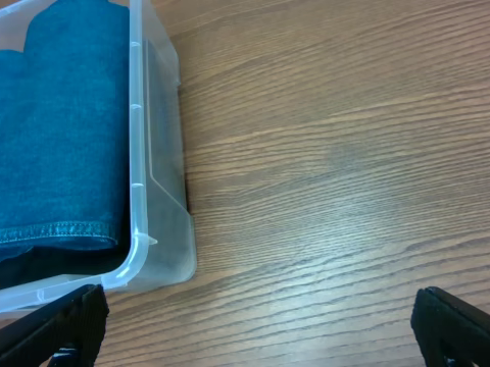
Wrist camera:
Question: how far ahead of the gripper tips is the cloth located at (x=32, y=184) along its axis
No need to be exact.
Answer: Around 193 mm.

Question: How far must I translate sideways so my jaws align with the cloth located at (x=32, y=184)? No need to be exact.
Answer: Left by 204 mm.

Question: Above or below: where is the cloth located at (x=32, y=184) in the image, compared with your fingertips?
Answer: Above.

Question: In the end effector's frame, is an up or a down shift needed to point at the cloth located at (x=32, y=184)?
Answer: Down.

